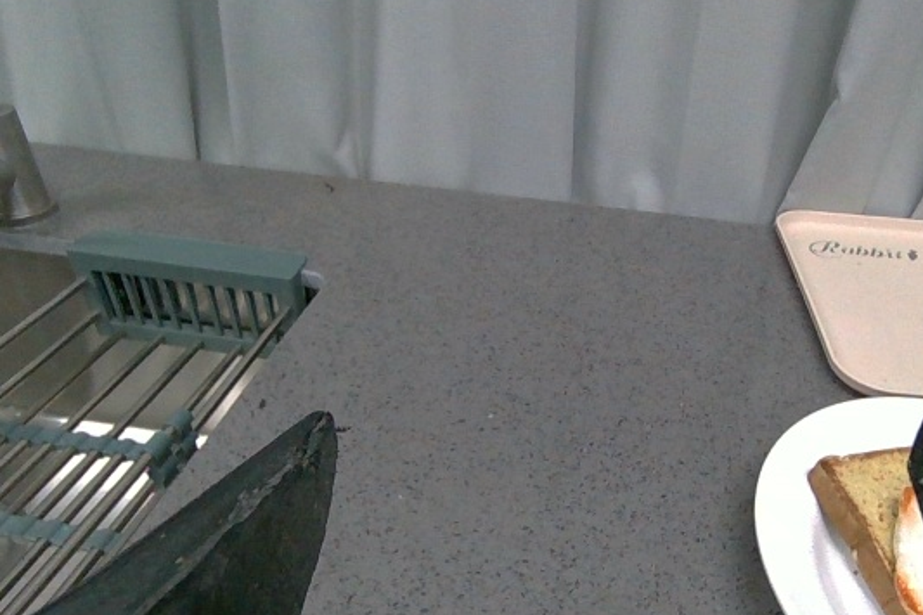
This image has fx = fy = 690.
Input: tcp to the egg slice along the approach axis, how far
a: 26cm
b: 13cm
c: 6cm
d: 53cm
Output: b
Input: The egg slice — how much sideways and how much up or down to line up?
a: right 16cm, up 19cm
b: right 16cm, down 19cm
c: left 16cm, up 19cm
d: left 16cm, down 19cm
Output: b
